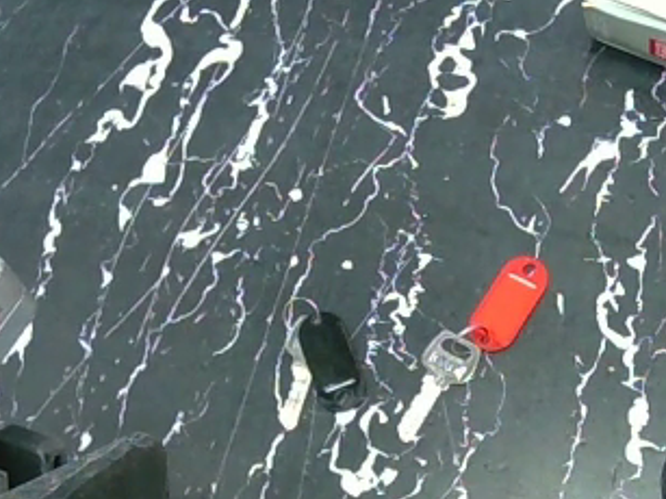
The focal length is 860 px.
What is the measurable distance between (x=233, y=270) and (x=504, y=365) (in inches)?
5.56

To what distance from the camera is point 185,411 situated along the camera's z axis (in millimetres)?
400

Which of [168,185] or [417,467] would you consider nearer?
[417,467]

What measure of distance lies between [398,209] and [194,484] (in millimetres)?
158

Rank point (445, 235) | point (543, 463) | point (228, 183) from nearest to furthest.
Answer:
point (543, 463), point (445, 235), point (228, 183)

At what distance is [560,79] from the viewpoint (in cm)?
42.2

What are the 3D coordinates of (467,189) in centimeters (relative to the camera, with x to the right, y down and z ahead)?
(6.4, -2.8, 40.9)

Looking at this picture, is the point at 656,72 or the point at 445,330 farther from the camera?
the point at 656,72

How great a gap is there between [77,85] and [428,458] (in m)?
0.291

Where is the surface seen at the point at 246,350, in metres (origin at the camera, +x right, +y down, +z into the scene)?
(-0.040, 0.047, 0.404)

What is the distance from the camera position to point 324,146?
443mm

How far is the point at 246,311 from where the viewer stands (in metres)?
0.414

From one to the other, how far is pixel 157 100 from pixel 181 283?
0.111 metres

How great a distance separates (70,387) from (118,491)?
1.019 feet

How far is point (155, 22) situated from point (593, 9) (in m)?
0.244

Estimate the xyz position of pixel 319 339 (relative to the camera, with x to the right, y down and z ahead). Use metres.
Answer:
(-0.005, 0.041, 0.390)

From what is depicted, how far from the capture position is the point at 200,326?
1.368 feet

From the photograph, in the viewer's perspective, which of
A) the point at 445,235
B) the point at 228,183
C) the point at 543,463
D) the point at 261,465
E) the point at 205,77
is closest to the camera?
the point at 543,463

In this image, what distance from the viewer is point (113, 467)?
126 millimetres

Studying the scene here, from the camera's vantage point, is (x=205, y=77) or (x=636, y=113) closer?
(x=636, y=113)

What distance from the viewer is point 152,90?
19.24 inches

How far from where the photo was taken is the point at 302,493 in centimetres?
36.6

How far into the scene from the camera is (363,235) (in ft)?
1.358
